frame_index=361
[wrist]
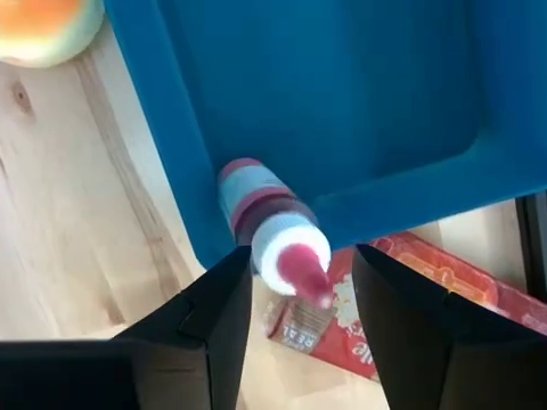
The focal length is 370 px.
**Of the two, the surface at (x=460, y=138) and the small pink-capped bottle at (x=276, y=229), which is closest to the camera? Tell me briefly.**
It's the small pink-capped bottle at (x=276, y=229).

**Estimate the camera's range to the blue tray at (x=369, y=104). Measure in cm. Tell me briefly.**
That's 22.4 cm.

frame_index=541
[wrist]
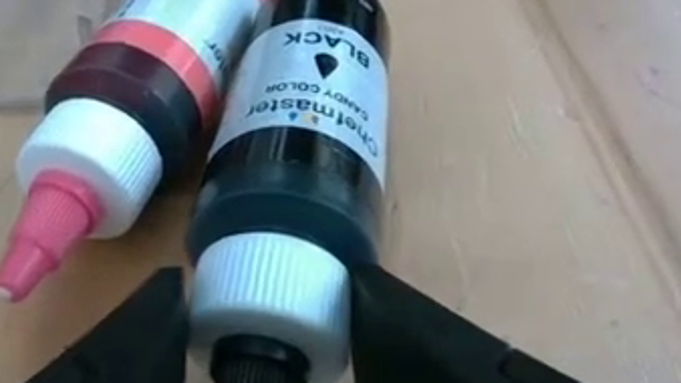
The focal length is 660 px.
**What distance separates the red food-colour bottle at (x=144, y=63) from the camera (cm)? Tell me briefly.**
Close to 13.2 cm.

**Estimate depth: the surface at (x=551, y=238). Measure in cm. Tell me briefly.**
Close to 14.9 cm.

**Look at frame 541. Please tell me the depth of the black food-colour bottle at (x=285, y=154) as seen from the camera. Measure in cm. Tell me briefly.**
The black food-colour bottle at (x=285, y=154) sits about 11.1 cm away.

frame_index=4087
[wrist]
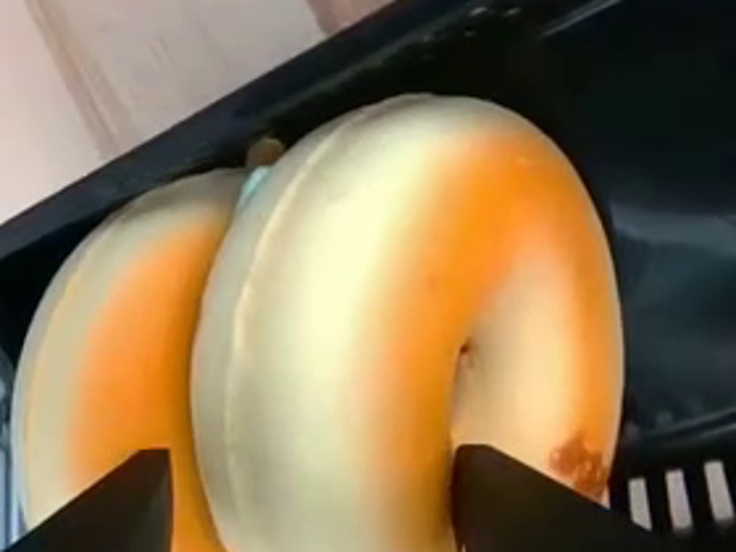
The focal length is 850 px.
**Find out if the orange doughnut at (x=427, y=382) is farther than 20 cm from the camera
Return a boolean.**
False

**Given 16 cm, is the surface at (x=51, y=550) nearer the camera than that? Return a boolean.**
True

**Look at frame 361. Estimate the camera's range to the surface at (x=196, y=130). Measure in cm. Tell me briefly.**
Somewhere near 22.3 cm.

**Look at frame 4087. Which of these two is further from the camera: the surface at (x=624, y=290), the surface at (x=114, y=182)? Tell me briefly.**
The farther one is the surface at (x=624, y=290).

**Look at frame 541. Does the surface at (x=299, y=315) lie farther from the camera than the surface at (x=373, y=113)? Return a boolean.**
False

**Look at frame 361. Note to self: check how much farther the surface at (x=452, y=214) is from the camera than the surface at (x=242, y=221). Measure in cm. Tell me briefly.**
2.5 cm more distance.

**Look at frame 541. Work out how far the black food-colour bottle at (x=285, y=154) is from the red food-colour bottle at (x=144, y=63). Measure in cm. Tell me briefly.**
They're about 4.3 cm apart.

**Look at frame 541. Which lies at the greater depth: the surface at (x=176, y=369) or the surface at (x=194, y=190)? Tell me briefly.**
I'd go with the surface at (x=194, y=190).

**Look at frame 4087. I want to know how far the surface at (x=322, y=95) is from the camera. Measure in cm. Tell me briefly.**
Its depth is about 12.8 cm.

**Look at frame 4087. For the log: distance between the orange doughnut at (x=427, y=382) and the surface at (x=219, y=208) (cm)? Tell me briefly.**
My estimate is 4.3 cm.

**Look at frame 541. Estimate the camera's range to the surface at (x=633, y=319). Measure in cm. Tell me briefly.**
The camera is 13.6 cm from the surface at (x=633, y=319).

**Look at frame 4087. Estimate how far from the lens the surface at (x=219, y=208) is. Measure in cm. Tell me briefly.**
It's roughly 13.0 cm from the lens.

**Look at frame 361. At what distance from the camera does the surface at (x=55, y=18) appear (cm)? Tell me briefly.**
The camera is 18.2 cm from the surface at (x=55, y=18).

